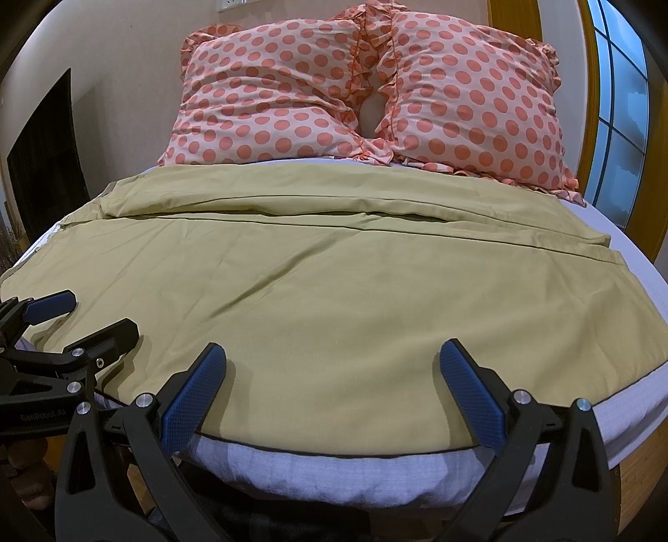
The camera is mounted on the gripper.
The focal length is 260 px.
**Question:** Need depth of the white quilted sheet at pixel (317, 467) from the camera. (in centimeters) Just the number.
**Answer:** 7.2

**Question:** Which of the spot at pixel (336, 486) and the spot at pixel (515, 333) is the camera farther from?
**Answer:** spot at pixel (515, 333)

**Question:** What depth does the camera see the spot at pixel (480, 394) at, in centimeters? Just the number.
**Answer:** 6.9

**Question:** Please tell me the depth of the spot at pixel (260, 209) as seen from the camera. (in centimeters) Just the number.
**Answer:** 23.8

